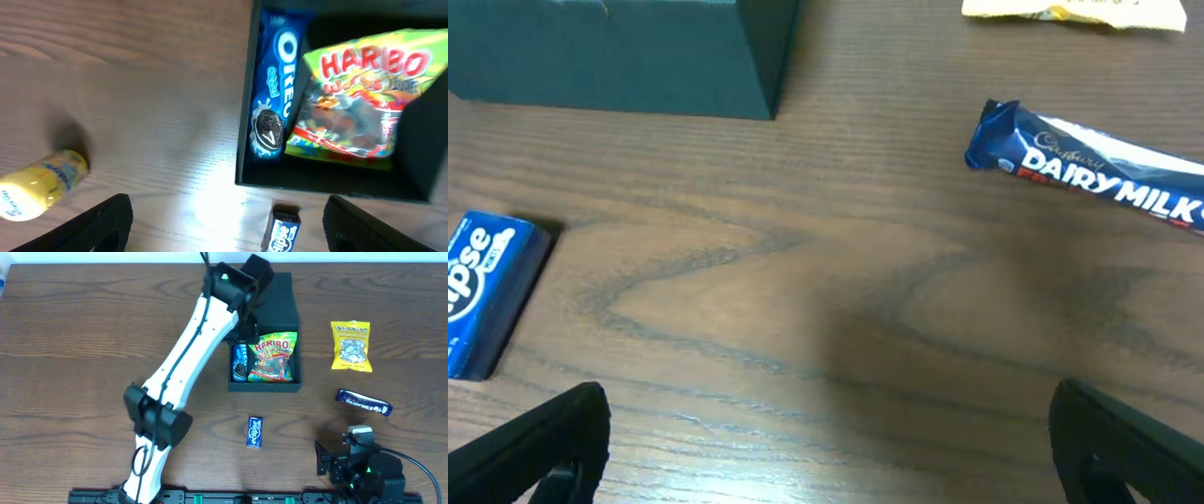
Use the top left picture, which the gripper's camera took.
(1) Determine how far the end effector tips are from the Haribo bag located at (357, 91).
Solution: approximately 21.2 cm
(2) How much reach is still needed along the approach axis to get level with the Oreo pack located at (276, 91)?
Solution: approximately 16.1 cm
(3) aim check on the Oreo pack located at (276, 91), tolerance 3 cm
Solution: no
